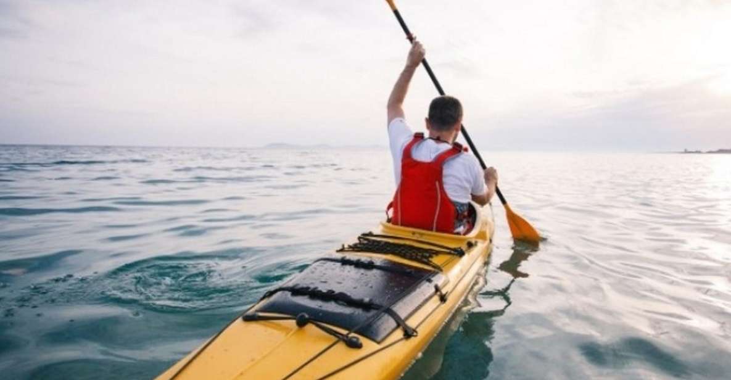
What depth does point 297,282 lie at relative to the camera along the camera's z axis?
3.47 m

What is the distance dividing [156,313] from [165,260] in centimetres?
223

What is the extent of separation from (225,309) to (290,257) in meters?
2.35

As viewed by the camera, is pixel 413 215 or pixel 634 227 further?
pixel 634 227

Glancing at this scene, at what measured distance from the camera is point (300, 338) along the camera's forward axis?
2648 mm

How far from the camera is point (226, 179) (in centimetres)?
2081

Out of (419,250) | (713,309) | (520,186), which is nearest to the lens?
(419,250)

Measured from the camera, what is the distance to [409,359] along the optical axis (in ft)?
9.58

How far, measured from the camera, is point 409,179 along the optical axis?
4457mm

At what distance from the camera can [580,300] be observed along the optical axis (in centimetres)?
565

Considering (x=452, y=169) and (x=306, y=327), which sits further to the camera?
(x=452, y=169)

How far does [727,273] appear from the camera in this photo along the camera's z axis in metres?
6.62

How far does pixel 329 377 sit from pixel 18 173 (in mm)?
24925

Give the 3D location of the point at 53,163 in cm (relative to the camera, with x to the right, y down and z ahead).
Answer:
(-2142, -180, 2881)

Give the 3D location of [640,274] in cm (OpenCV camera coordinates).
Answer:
(439, 135, 672)

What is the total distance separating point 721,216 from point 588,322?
1049cm

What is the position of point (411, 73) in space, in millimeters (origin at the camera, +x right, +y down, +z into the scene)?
(554, -1411, 5094)

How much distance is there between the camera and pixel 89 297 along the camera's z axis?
16.9 feet

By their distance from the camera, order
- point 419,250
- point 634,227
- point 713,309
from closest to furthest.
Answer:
point 419,250
point 713,309
point 634,227

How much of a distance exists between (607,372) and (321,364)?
2906 millimetres

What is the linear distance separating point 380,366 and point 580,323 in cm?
336

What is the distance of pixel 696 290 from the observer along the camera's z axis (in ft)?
19.5
